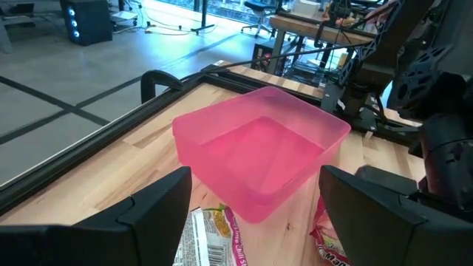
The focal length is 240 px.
Input: Tell me the along-axis distance from the gripper's tips to the pink container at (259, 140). (Unit: cm) Digits only.
Output: 32.7
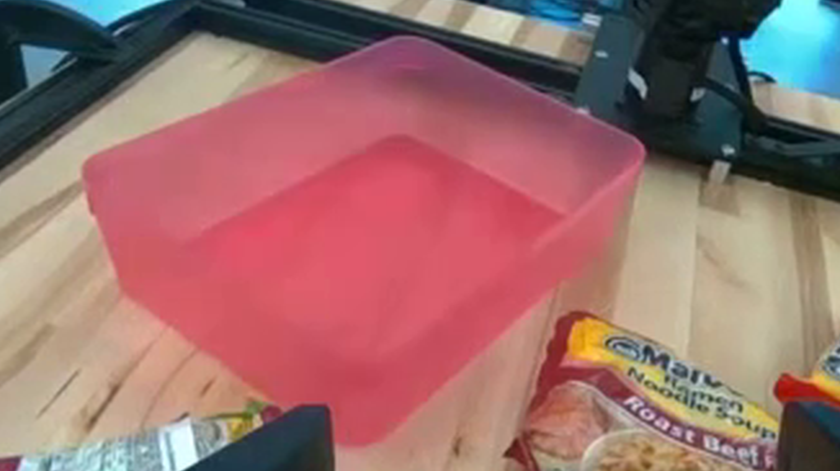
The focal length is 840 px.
Input: Tell me the along-axis distance from the gripper's tips to the snack packet at (648, 438). (Unit: cm) Digits only.
Output: 20.3
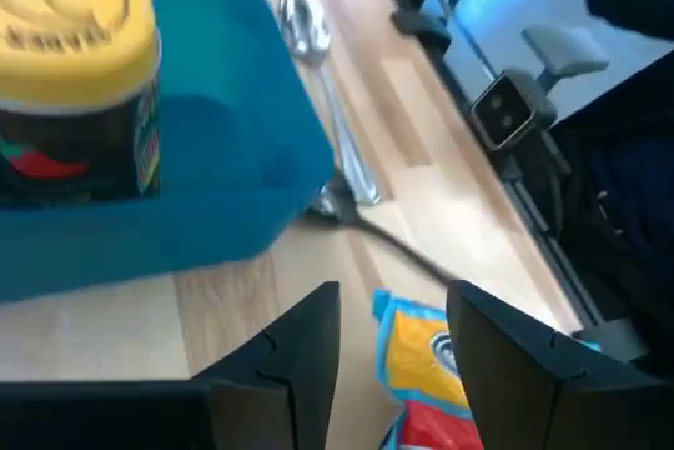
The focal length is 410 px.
Input: Tell me the along-axis distance from the gripper's tips to the ramen packet at (417, 370). (Unit: cm) Digits only.
Output: 2.8
